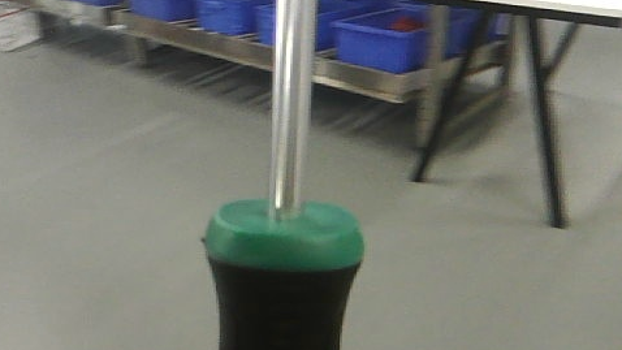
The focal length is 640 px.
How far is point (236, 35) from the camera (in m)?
2.976
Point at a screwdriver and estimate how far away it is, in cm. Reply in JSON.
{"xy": [284, 254], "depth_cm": 9.3}
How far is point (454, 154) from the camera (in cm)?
257.2
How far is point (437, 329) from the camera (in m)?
1.748
